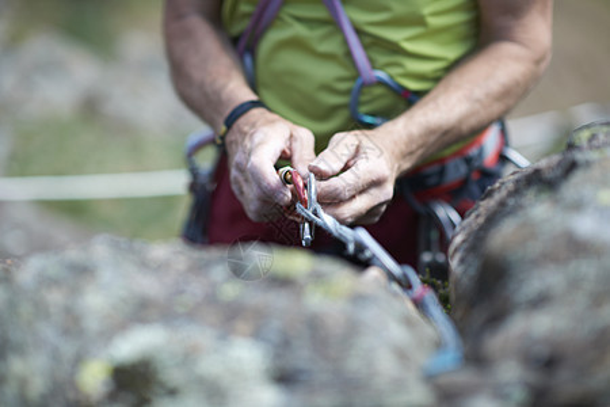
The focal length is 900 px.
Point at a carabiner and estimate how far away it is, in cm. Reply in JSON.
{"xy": [381, 80], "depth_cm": 100.8}
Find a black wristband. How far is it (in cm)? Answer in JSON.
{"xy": [236, 117], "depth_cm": 102.0}
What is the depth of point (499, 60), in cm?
102.9
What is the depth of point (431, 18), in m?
0.999
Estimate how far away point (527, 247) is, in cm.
64.0
